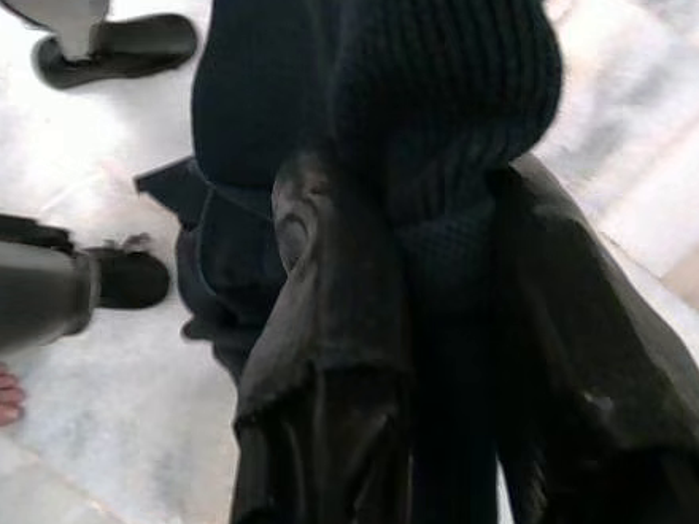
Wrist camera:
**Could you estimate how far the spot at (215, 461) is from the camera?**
77.4 centimetres.

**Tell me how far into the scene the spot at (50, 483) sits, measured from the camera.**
75.9 centimetres.

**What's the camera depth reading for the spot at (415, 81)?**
6.5 centimetres.

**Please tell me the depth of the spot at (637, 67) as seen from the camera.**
81.8 centimetres.

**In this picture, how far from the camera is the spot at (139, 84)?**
76.2 centimetres.

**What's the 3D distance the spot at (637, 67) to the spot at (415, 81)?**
86.8 centimetres.

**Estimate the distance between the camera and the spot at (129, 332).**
76.7 centimetres.

